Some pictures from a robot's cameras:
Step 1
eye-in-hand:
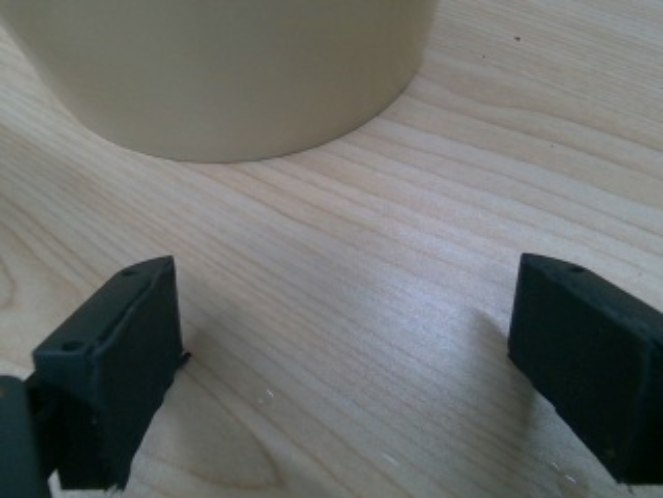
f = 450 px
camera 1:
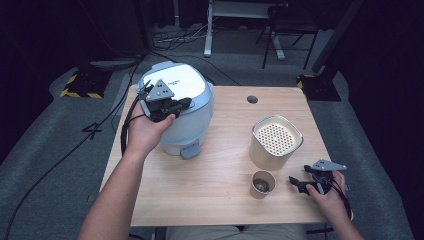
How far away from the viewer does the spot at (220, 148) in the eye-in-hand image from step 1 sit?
12.1cm.
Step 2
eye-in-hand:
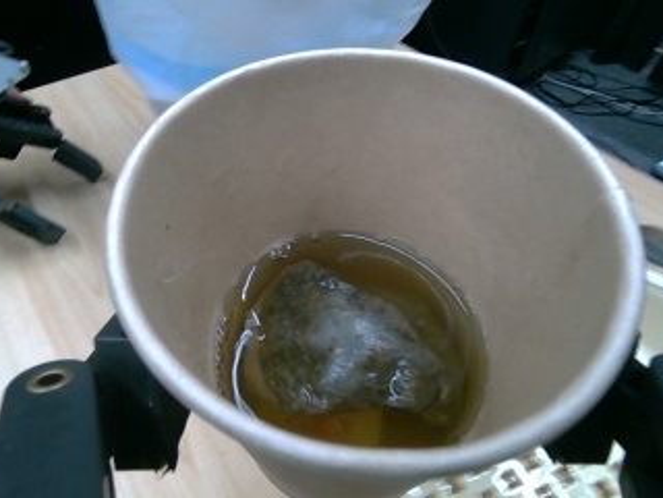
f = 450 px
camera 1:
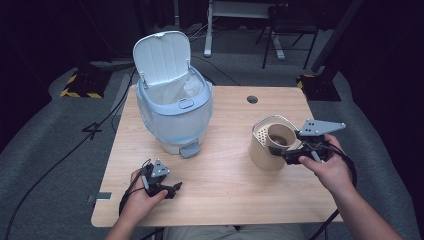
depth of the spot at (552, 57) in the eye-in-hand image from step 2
181.9cm.
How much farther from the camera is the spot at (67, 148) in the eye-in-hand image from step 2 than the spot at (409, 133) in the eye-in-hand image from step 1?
23.4cm.
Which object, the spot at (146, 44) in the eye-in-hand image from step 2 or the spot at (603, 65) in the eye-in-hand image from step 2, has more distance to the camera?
The spot at (603, 65) in the eye-in-hand image from step 2.
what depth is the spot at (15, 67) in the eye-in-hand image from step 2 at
30.7cm.
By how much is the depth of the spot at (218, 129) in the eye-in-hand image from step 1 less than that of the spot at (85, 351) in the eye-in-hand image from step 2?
17.8cm.
